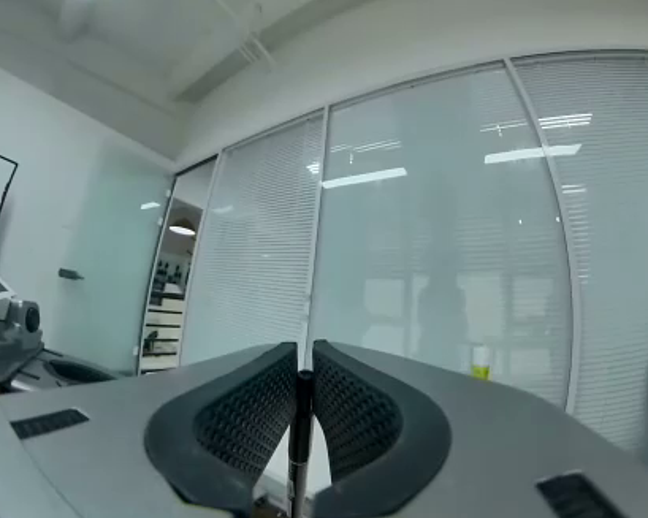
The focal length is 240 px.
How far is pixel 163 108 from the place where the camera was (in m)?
2.219

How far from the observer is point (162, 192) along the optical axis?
2.279 metres

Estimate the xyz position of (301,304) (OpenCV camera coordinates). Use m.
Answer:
(-0.109, 0.231, 1.196)

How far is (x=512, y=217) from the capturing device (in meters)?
0.784

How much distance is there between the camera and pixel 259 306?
1333 mm

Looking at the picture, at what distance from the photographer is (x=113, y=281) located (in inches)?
74.24

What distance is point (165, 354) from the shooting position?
226.9cm

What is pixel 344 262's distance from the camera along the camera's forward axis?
3.685ft

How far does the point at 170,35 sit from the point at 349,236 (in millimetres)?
2808

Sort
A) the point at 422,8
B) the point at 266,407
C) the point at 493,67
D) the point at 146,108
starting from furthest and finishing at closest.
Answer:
the point at 146,108
the point at 422,8
the point at 493,67
the point at 266,407

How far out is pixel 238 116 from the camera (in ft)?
6.202

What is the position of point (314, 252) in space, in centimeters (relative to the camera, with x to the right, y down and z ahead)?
(-4.8, -3.1, 120.9)

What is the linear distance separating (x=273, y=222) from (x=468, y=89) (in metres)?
1.318

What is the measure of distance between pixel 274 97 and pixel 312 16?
999 mm

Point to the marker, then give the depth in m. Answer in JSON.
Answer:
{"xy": [300, 442], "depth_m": 0.107}

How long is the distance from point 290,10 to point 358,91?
1170 mm

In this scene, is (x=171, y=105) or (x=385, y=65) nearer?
(x=385, y=65)

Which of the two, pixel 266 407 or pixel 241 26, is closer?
pixel 266 407
